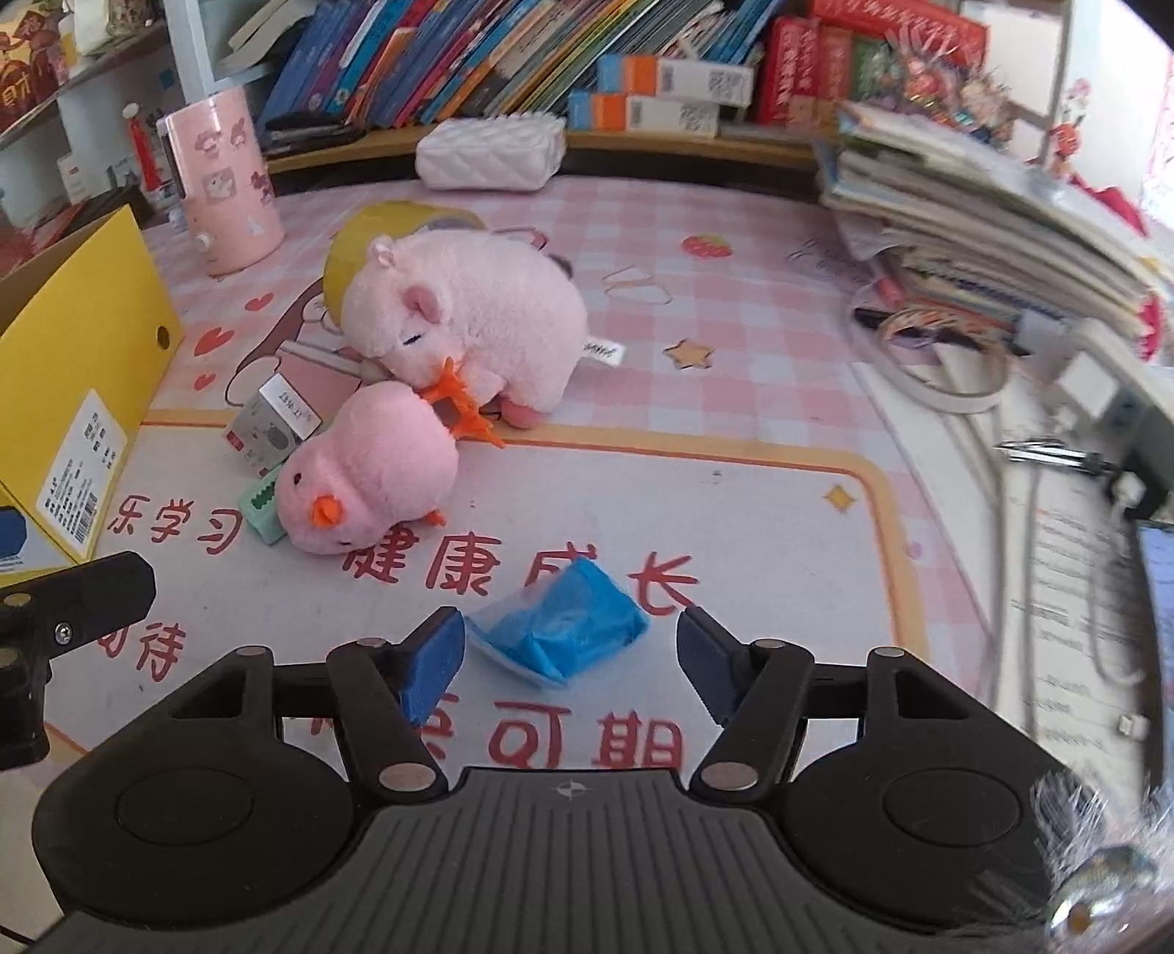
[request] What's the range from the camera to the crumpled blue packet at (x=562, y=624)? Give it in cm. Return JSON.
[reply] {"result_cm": 16.1}
